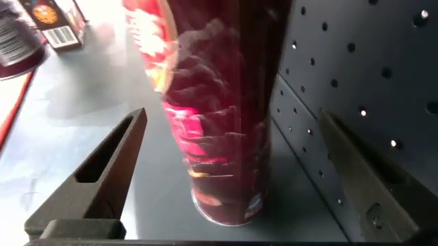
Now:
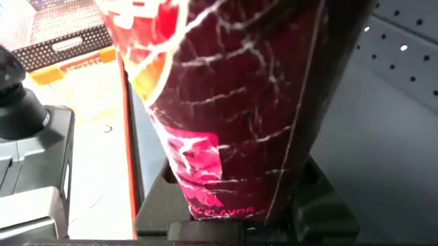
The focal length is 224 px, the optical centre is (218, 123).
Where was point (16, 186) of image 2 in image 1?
out of view
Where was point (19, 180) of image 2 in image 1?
out of view
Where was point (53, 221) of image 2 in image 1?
out of view
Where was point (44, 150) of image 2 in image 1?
out of view
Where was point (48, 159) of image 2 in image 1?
out of view
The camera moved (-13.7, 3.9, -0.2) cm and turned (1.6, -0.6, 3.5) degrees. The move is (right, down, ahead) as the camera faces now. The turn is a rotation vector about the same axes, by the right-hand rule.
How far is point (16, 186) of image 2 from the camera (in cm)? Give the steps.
Same point in image 1: out of view, so can't triangulate
Depth by eye ~ 36.2 cm
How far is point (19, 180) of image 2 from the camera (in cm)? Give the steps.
Same point in image 1: out of view, so can't triangulate
Depth by eye ~ 36.9 cm
